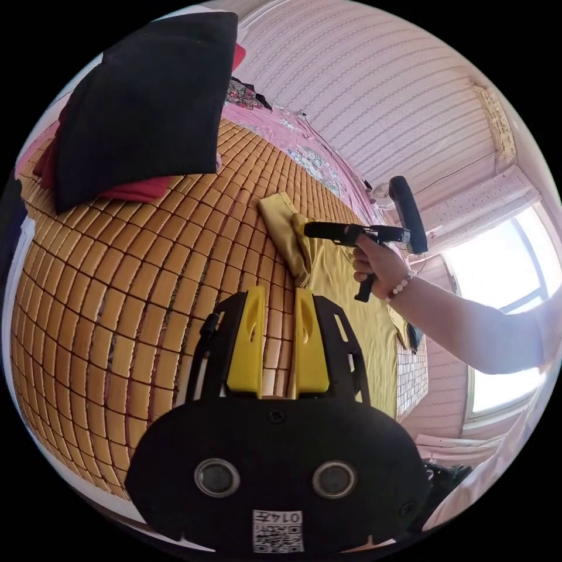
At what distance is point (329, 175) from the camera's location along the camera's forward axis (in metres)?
0.584

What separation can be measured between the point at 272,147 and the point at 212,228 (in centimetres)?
38.2

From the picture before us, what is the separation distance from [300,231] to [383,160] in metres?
1.627

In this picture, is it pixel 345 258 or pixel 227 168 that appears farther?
pixel 345 258

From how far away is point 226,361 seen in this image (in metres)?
0.068

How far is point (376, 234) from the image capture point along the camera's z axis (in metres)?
0.204

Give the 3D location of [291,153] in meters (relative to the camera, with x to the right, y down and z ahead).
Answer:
(0.029, -0.449, 0.445)

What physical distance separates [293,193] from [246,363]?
0.367 metres

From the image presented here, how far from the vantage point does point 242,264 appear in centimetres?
20.3

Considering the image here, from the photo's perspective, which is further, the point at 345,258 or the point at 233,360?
the point at 345,258

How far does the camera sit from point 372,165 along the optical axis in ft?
3.821

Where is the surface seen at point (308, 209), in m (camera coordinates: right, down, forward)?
(0.062, -0.182, 0.358)

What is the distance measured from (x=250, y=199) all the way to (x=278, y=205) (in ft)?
0.171

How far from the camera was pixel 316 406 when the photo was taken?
48mm

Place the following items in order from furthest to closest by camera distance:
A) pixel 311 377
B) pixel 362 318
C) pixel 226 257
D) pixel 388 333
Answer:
pixel 388 333 → pixel 362 318 → pixel 226 257 → pixel 311 377

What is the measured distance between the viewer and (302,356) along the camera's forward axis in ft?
0.237

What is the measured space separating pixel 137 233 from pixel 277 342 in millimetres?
205

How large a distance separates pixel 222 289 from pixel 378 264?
0.206 m

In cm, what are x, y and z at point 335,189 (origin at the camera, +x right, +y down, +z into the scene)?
(20.8, -38.2, 56.0)

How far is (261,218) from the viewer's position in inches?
9.78

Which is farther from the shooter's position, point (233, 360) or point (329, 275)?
point (329, 275)

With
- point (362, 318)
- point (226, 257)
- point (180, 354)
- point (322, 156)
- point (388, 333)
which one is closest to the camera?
point (180, 354)

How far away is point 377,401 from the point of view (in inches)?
11.84
